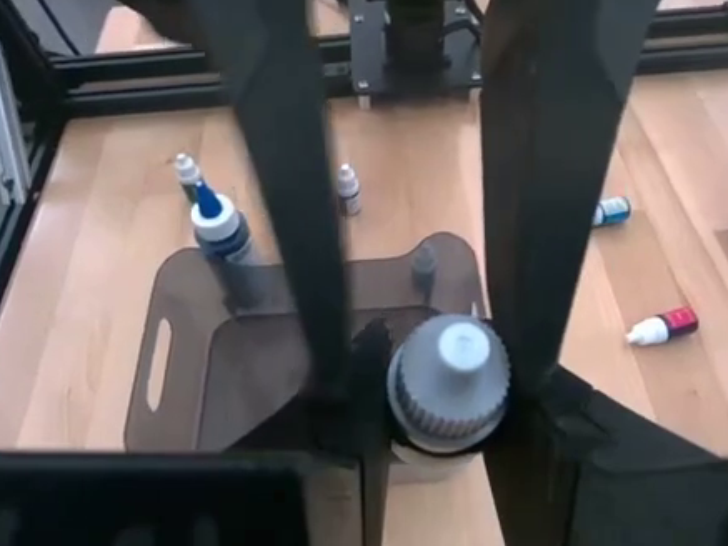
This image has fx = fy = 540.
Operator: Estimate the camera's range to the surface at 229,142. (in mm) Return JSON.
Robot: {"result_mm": 512}
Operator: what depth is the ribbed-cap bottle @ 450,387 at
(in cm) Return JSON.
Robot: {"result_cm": 7.0}
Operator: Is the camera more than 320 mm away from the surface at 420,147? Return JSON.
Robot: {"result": true}
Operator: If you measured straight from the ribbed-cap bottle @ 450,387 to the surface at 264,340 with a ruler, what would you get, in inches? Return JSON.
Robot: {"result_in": 13.3}
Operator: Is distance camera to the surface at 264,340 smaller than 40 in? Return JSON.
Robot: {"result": true}
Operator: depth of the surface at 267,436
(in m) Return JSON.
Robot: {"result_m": 0.064}
